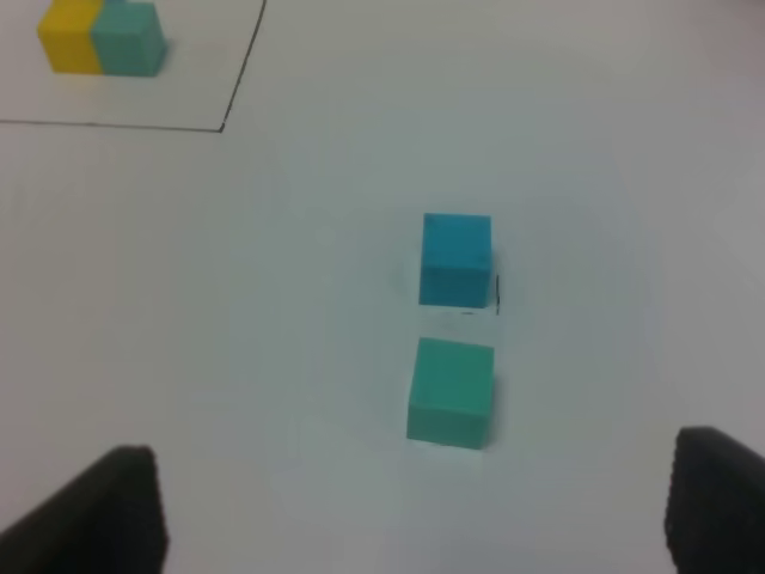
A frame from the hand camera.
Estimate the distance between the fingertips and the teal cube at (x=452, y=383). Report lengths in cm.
25 centimetres
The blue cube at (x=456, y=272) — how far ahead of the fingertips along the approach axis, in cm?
29 centimetres
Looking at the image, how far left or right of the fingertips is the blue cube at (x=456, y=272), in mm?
right: 47 millimetres
